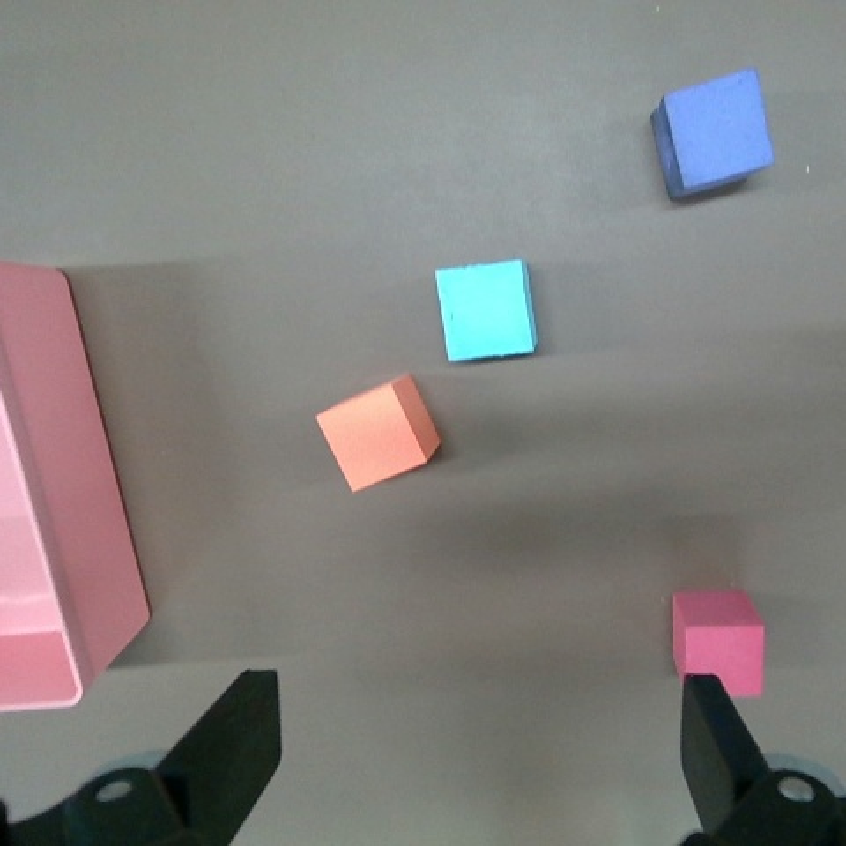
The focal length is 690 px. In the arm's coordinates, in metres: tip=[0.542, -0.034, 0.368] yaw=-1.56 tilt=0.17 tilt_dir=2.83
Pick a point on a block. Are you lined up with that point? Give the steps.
Block: pixel (711, 127)
Where the gripper would land: (539, 390)
Offset right in the image ≈ 0.112 m
Offset up in the image ≈ 0.176 m
Image right, in the arm's axes = (cos(yaw), sin(yaw)) = (cos(-1.56), sin(-1.56)) = (0.011, -1.000)
Image up, in the arm's axes = (-sin(yaw), cos(yaw)) = (1.000, 0.011)
Move = offset right × image right + offset up × image up = 0.112 × (0.011, -1.000) + 0.176 × (1.000, 0.011) = (0.177, -0.110) m
Target = tip + move = (0.542, -0.034) + (0.177, -0.110) = (0.719, -0.144) m
Distance to move = √(0.177² + (-0.110)²) = 0.208 m
Lined up (within 0.02 m)? 0.208 ≥ 0.02, so no
